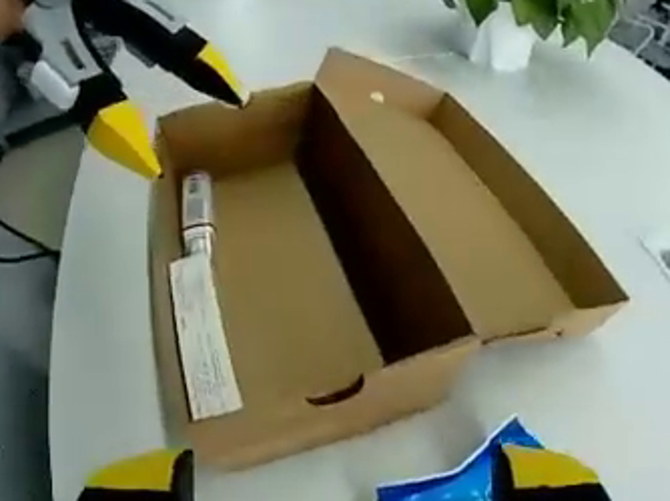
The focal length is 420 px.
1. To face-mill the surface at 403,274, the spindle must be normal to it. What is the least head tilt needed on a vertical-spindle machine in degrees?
80
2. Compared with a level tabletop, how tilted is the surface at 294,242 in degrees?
0
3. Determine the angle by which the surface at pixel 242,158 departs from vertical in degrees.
3
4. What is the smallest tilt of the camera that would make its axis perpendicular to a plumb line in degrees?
48
